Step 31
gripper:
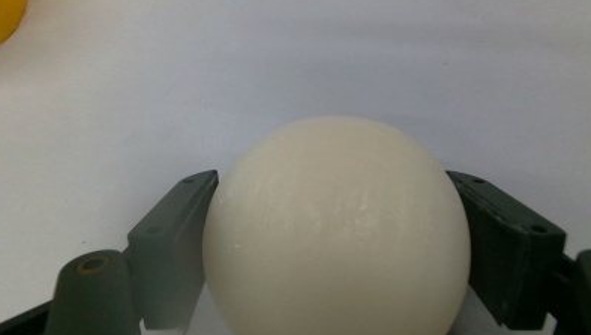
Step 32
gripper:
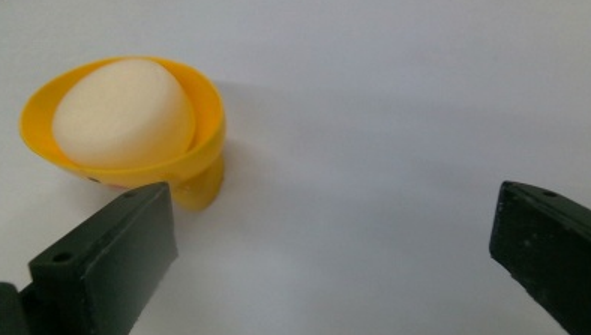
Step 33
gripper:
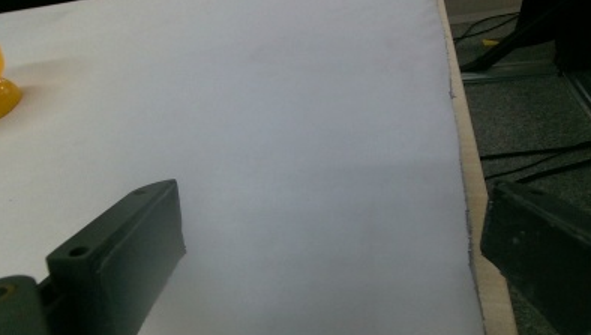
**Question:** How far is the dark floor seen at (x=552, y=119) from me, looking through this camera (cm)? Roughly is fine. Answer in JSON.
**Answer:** {"answer_cm": 110}

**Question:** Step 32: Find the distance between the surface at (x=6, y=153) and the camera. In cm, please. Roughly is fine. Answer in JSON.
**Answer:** {"answer_cm": 25}

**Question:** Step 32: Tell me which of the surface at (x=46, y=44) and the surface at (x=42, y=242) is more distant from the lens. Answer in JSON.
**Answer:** {"answer": "surface at (x=46, y=44)"}

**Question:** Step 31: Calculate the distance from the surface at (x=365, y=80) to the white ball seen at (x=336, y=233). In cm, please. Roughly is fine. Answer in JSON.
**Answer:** {"answer_cm": 8}

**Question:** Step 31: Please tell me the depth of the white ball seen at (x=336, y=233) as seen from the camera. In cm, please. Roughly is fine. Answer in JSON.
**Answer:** {"answer_cm": 6}

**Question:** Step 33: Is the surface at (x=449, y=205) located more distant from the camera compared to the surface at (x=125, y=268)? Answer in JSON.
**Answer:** {"answer": true}

